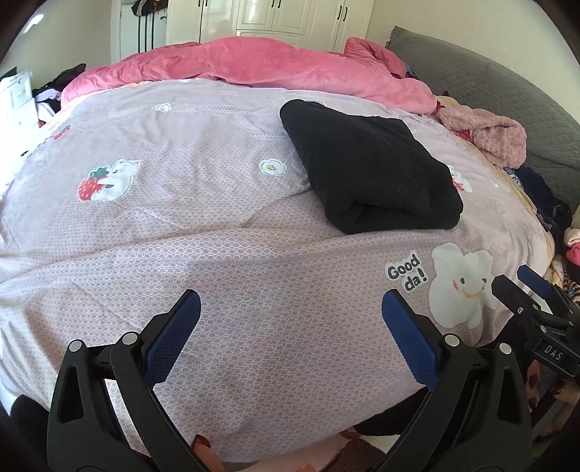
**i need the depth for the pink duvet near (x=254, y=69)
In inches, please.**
I'd say 18.1 in.

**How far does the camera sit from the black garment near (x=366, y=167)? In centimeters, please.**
Around 19.9 cm.

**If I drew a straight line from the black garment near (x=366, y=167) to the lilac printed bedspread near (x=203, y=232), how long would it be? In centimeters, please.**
They're about 15.7 cm apart.

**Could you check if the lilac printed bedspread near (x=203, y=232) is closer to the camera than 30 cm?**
yes

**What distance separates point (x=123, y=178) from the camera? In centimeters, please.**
Close to 20.9 cm.

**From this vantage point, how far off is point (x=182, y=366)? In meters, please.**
I'd estimate 0.110 m.

